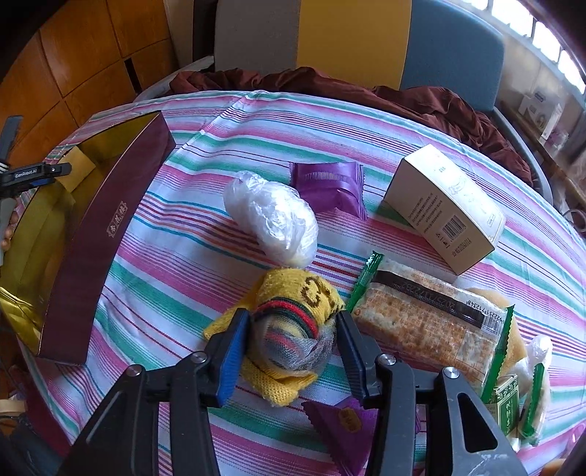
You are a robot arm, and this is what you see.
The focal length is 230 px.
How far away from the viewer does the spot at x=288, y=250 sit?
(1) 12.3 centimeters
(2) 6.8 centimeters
(1) 12.3 centimeters
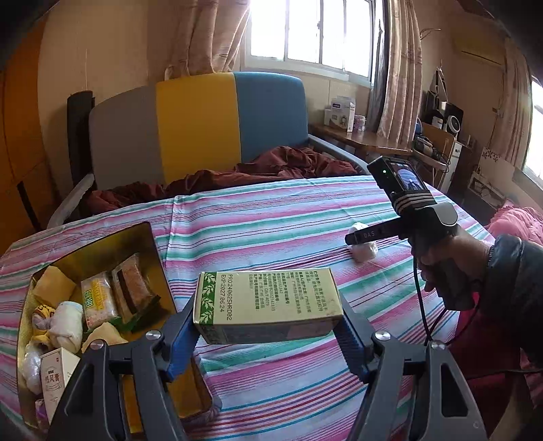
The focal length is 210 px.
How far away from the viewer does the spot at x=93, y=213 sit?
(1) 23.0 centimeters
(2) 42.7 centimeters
(2) 42.7 centimeters
